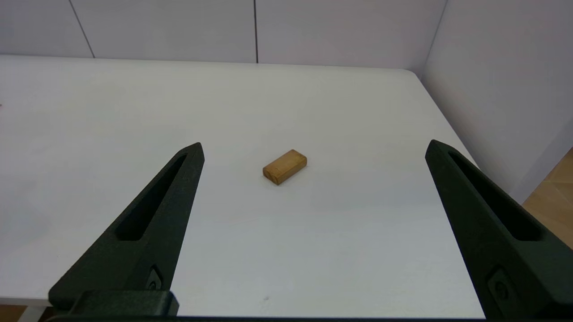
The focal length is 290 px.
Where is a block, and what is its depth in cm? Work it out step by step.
Position in the image: (289, 163)
Edges: (278, 157), (291, 175)
Span in pixels = √((291 - 278)² + (175 - 157)²) = 22 px
True span ≈ 3.1 cm
Depth = focal length × true span / span in pixels = 290 × 3.1 / 22 = 40.9 cm
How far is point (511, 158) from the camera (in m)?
0.402
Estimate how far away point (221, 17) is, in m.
0.620
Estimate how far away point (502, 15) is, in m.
0.435
